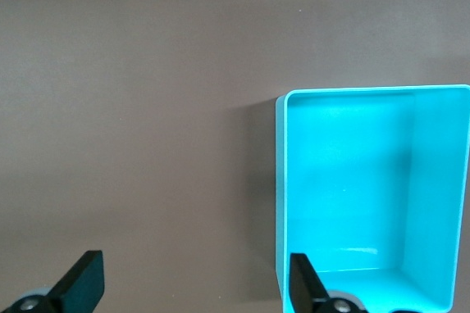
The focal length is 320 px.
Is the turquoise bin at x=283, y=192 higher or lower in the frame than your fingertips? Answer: higher
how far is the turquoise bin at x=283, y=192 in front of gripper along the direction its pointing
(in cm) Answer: 26.7
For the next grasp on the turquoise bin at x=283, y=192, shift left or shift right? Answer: right
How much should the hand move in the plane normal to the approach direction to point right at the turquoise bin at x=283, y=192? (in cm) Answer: right by 10.0, then down by 3.8
